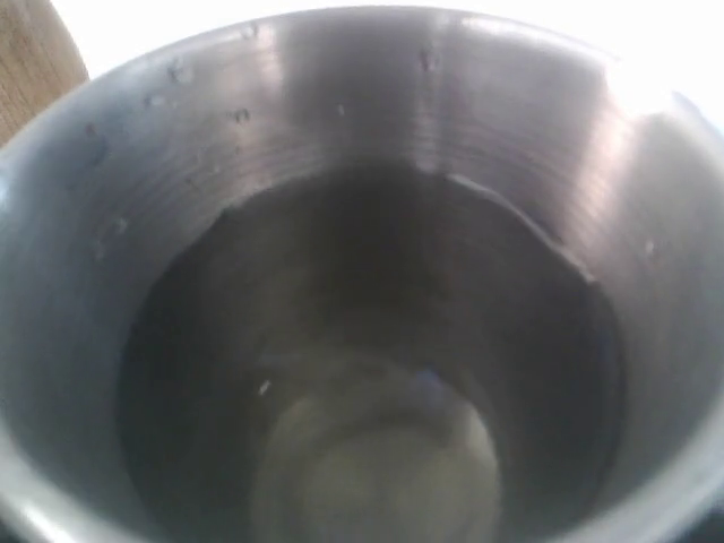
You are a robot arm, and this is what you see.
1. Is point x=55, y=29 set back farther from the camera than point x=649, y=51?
Nope
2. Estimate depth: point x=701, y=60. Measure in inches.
11.9 in
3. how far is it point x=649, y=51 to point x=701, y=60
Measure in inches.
1.0 in
